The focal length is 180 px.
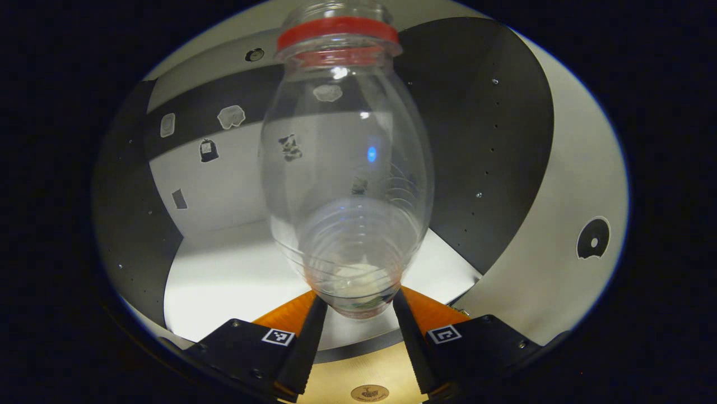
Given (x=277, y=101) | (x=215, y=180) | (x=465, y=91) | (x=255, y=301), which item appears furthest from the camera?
(x=215, y=180)

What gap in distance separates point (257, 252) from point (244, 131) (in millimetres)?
220

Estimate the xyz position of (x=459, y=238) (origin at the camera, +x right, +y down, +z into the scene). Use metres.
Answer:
(0.150, 0.055, 0.228)

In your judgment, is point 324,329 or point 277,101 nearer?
point 324,329

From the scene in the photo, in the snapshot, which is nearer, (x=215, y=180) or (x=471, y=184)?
(x=471, y=184)

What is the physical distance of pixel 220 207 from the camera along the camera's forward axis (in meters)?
0.268

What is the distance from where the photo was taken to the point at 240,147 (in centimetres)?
23.0

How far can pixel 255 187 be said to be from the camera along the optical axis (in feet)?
0.915

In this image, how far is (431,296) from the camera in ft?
0.586

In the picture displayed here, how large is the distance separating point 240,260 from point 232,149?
202mm

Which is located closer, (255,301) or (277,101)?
(255,301)

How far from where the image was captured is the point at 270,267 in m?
0.223

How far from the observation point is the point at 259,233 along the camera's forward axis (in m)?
0.290

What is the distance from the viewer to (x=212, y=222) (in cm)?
27.2

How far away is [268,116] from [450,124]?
10.02 inches

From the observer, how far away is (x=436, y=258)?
9.18 inches

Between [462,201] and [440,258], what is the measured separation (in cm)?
9.9

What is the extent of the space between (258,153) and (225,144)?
2.53 inches

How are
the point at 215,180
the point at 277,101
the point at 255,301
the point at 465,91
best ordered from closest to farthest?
the point at 465,91 < the point at 255,301 < the point at 277,101 < the point at 215,180

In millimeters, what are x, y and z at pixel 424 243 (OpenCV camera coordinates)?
(107, 69, 263)

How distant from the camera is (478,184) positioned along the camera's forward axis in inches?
7.05

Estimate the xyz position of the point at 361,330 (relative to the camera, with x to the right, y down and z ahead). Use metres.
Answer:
(0.004, 0.149, 0.146)

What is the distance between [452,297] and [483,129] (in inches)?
8.96
